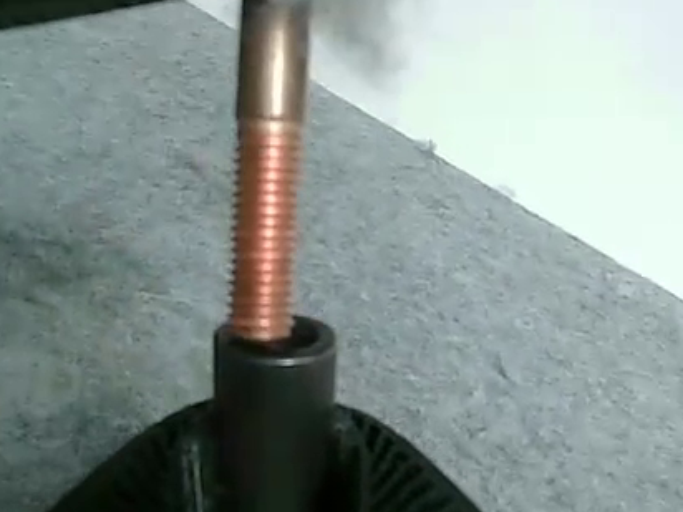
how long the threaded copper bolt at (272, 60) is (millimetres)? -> 49 millimetres
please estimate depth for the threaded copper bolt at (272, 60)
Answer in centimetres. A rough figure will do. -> 11 centimetres
